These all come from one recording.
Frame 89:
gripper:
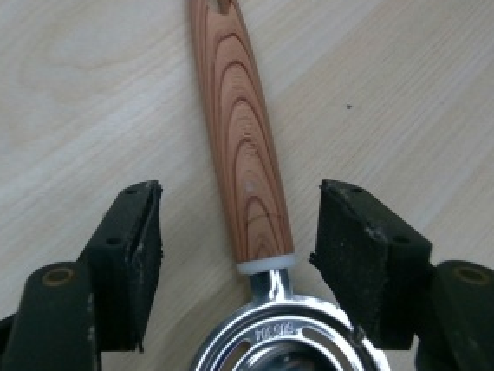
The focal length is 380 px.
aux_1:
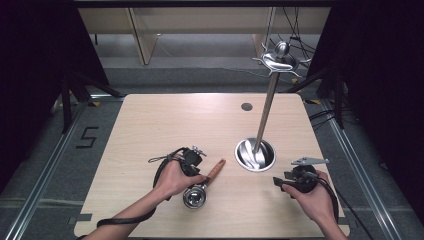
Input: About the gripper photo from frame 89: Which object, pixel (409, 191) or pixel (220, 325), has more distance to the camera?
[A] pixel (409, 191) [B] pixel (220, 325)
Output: A
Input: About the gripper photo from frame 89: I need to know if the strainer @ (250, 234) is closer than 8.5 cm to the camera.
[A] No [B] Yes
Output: A
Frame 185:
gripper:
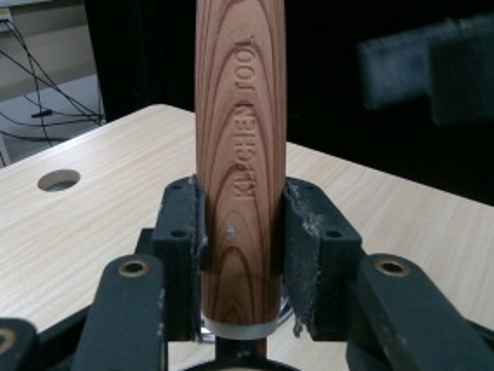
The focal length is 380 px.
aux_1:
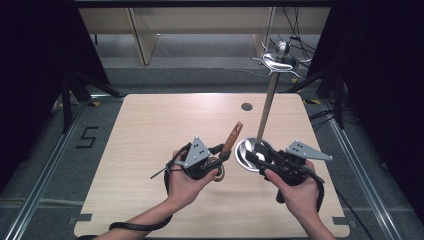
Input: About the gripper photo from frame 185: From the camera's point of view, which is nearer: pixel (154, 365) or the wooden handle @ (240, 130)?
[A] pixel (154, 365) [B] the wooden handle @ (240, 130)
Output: A
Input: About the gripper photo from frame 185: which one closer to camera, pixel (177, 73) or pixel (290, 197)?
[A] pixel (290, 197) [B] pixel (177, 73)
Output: A
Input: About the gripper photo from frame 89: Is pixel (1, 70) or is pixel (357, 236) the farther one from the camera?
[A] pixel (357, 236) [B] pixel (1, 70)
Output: B
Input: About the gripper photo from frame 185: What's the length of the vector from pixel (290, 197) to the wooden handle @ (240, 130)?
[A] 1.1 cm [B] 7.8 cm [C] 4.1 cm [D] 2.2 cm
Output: D
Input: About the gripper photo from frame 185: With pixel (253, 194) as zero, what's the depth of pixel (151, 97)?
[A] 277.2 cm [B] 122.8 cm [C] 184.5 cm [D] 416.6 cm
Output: B
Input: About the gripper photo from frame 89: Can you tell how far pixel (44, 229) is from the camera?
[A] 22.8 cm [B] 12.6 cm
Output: B
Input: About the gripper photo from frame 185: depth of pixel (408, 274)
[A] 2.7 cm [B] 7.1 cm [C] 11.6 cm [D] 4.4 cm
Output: B
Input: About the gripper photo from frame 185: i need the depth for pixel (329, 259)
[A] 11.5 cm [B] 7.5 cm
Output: B
